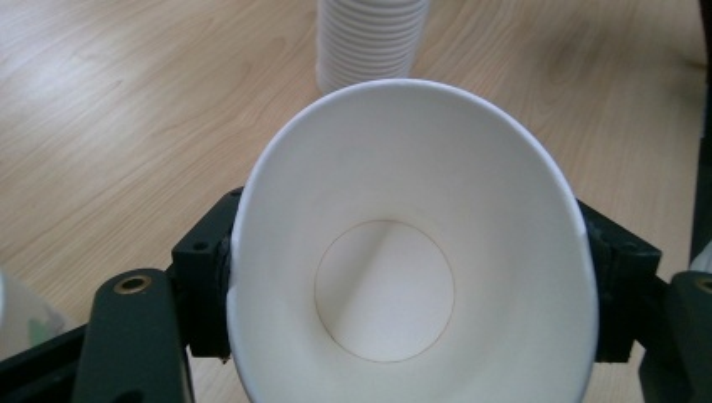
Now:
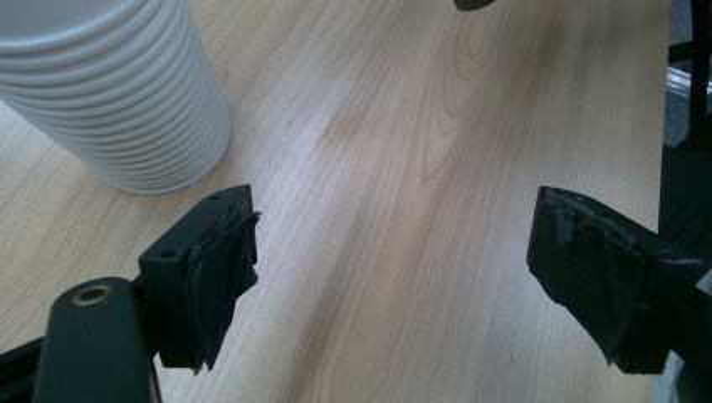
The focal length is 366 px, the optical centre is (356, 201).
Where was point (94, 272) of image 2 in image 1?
[324, 146]
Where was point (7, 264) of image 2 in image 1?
[273, 133]
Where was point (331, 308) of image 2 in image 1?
hidden
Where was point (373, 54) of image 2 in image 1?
[494, 60]
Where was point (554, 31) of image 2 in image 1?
[619, 66]
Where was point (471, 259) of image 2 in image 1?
hidden
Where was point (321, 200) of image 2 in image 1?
hidden
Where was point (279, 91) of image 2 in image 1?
[433, 71]
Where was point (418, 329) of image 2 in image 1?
hidden
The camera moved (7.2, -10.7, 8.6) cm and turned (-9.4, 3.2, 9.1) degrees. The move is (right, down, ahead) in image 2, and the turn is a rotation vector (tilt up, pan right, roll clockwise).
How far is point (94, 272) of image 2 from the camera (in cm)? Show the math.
Same point in image 1: (324, 146)
Lens distortion: small
With the camera's turn undone = (324, 146) rotated by (9.4, -3.2, -9.1) degrees = (288, 90)
Shift in x = 288 − 94 = 194 px
Pixels from centre = 288 − 356 = -68 px
Depth = (focal length × move right − pixels from centre × move ahead) ÷ shift = (366 × 7.2 − (-68) × 8.6) ÷ 194 = (2635.2 − (-584.8)) ÷ 194 = 3220 ÷ 194 = 16.6 cm
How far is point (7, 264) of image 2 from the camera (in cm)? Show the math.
Same point in image 1: (273, 133)
Lens distortion: small
With the camera's turn undone = (273, 133) rotated by (9.4, -3.2, -9.1) degrees = (232, 84)
Shift in x = 232 − 7 = 225 px
Pixels from centre = 232 − 356 = -124 px
Depth = (focal length × move right − pixels from centre × move ahead) ÷ shift = (366 × 7.2 − (-124) × 8.6) ÷ 225 = (2635.2 − (-1066.4)) ÷ 225 = 3701.6 ÷ 225 = 16.5 cm
